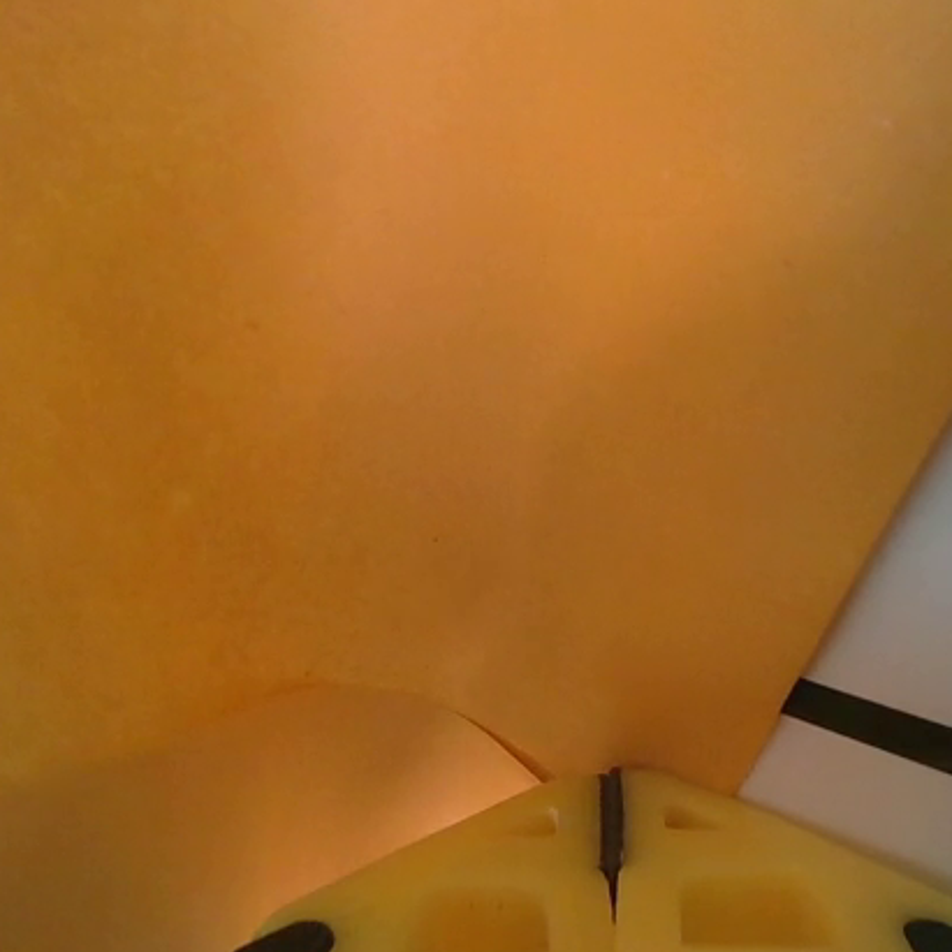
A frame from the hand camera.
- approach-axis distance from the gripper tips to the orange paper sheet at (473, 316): 0.006 metres
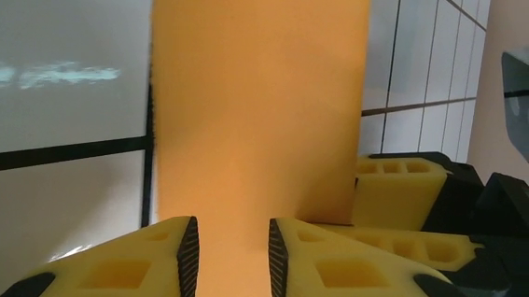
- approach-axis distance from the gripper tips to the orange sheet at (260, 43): 0.063 metres
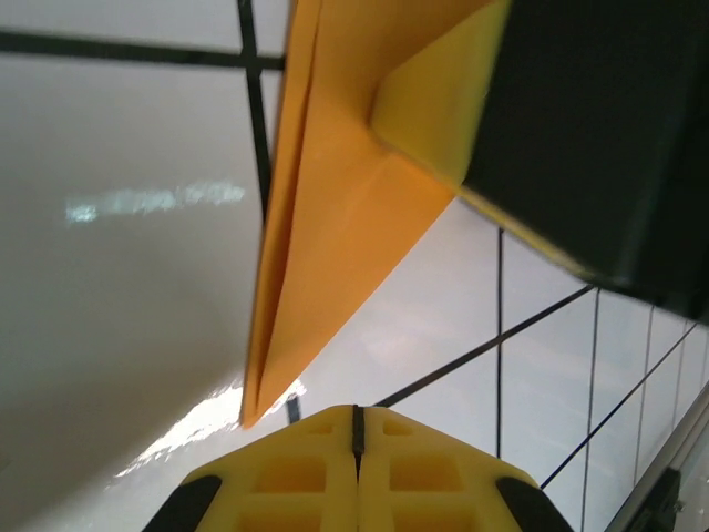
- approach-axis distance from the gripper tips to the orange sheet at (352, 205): 0.045 metres
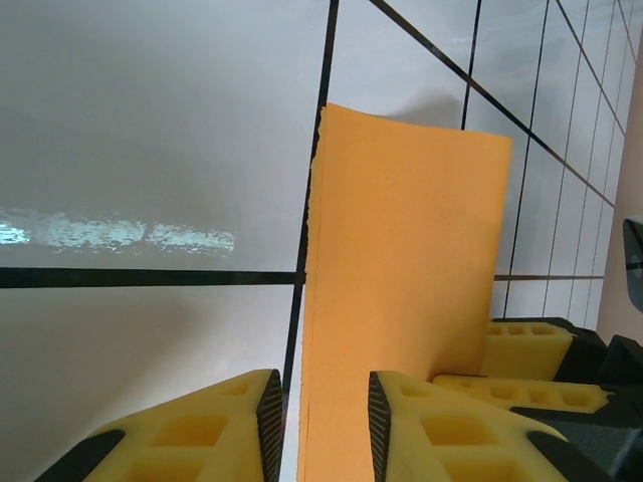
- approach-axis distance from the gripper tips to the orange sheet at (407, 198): 0.080 metres
